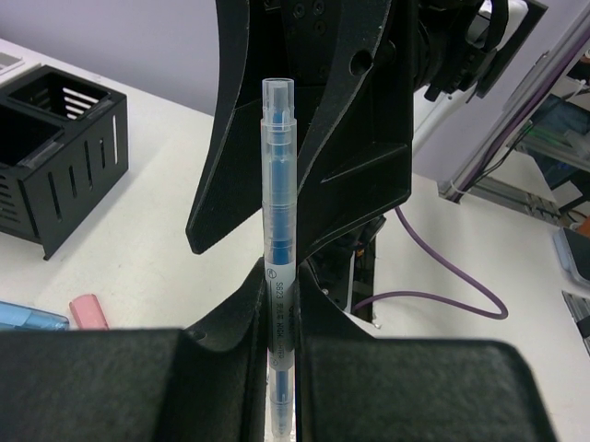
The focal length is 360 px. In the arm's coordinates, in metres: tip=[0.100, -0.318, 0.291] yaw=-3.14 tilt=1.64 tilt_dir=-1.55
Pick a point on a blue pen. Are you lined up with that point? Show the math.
Blue pen: pixel (279, 123)
Spot straight below the gripper: (280, 283)
Error right in the picture ≈ -0.018 m
Error up in the picture ≈ -0.002 m
Picture right, in the arm's axes = (cos(yaw), sin(yaw)) = (cos(-3.14), sin(-3.14)) = (-1.000, -0.002)
Picture up, in the arm's axes = (-sin(yaw), cos(yaw)) = (0.002, -1.000)
Move = error right · picture right + error up · picture up = -0.018 · (-1.000, -0.002) + (-0.002) · (0.002, -1.000) = (0.018, 0.002) m
Target = tip + move = (0.100, -0.318) + (0.018, 0.002) = (0.118, -0.316) m
Distance to move = √(0.018² + 0.002²) = 0.018 m
Lined up (within 0.02 m)? 0.018 < 0.02, so yes
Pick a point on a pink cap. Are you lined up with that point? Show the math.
Pink cap: pixel (85, 308)
Spot straight below the gripper: (280, 283)
Error right in the picture ≈ -0.151 m
Error up in the picture ≈ 0.125 m (as if seen from straight overhead; perspective puts the point's pixel below the landing spot)
Picture right, in the arm's axes = (cos(yaw), sin(yaw)) = (cos(-3.14), sin(-3.14)) = (-1.000, -0.002)
Picture up, in the arm's axes = (-sin(yaw), cos(yaw)) = (0.002, -1.000)
Move = error right · picture right + error up · picture up = -0.151 · (-1.000, -0.002) + 0.125 · (0.002, -1.000) = (0.151, -0.125) m
Target = tip + move = (0.100, -0.318) + (0.151, -0.125) = (0.251, -0.443) m
Distance to move = √(0.151² + (-0.125)²) = 0.196 m
Lined up (within 0.02 m)? 0.196 ≥ 0.02, so no
